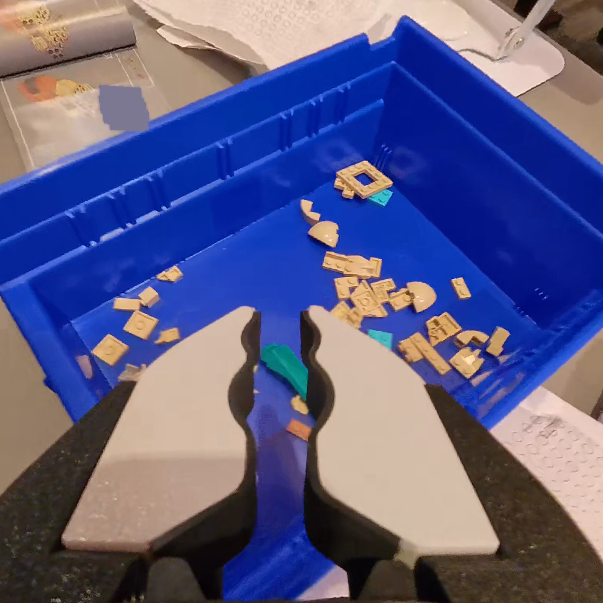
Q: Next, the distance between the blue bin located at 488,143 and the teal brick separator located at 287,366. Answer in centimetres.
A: 18.6
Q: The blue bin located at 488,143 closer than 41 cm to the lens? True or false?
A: True.
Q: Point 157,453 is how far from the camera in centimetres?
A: 7.4
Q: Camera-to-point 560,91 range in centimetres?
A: 44.4
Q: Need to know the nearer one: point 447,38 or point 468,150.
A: point 468,150
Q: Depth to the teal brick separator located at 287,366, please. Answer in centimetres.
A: 25.9
